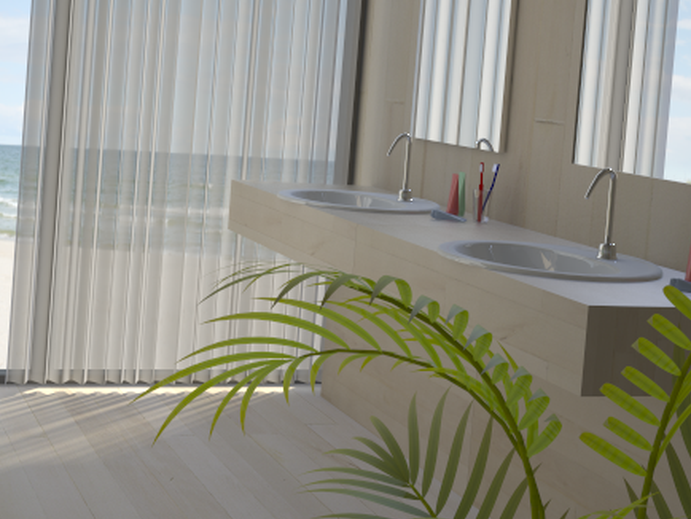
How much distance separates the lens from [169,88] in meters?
4.88

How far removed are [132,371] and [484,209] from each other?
5.09ft

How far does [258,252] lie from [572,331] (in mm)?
2487

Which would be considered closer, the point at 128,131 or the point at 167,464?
the point at 167,464

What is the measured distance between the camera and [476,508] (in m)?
4.01

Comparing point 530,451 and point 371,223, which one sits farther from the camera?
point 371,223

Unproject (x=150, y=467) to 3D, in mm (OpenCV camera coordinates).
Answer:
(-565, 597, 4126)

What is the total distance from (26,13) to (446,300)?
12.1 m

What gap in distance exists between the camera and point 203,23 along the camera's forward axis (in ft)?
16.1

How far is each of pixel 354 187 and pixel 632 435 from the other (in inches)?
146

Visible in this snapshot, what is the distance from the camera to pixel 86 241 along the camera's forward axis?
16.0 feet

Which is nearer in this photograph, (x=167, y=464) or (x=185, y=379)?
(x=167, y=464)

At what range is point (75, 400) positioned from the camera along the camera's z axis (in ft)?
15.8

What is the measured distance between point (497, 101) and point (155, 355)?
161 cm

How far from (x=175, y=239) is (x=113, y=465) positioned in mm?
1100

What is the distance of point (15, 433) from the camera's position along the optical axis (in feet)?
14.3

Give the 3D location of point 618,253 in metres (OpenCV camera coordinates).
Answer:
(0.66, -0.02, 3.46)

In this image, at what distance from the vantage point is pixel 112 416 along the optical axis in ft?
15.3

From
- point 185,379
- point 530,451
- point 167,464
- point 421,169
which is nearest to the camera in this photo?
point 530,451

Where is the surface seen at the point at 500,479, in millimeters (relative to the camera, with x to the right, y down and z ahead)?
(172, 243, 1603)

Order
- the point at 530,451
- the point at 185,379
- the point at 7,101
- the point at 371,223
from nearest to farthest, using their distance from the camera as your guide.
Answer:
the point at 530,451 → the point at 371,223 → the point at 185,379 → the point at 7,101

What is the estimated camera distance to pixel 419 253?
136 inches

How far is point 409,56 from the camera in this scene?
4835 mm
